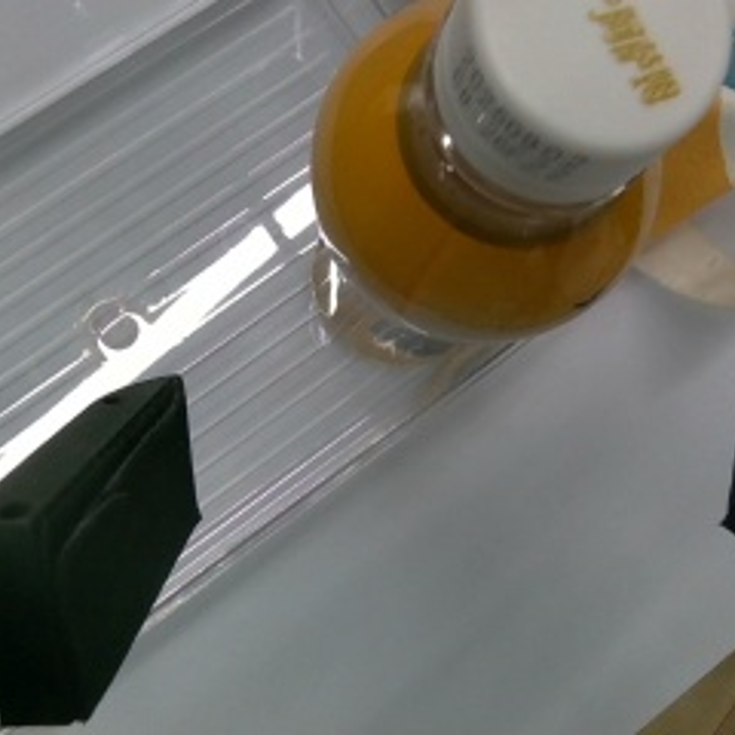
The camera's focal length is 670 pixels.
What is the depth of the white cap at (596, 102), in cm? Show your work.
True span ~ 3.0 cm
Endpoints: (439, 102), (708, 102)
Span in pixels = 708 - 439 = 269 px
Distance from the camera = focal length * true span / span in pixels = 670 * 3.0 / 269 = 7.5 cm
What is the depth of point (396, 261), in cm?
10.4
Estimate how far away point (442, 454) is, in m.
0.24
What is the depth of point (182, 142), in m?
0.23
